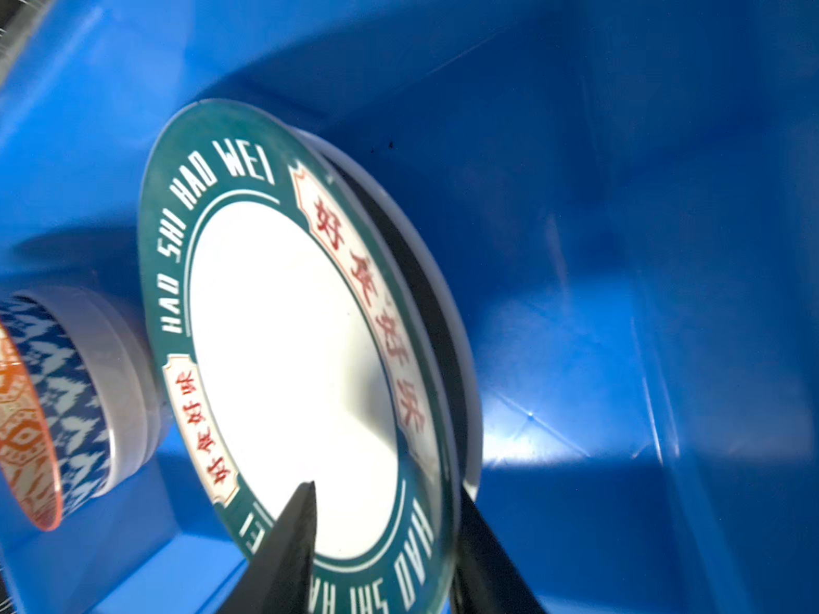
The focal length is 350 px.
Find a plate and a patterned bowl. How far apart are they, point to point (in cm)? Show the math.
Plate: at (293, 354), depth ~ 14.2 cm
Patterned bowl: at (12, 336), depth ~ 15.3 cm
Offset in the image plane ~ 12.6 cm
Depth offset = 15.3 - 14.2 = 1.1 cm
Straight-line distance = sqrt(offset in the image plane**2 + depth offset**2) = sqrt(12.6**2 + 1.1**2) = 12.6 cm
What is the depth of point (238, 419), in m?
0.176
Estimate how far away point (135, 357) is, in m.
0.183
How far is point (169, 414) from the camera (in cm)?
19.9
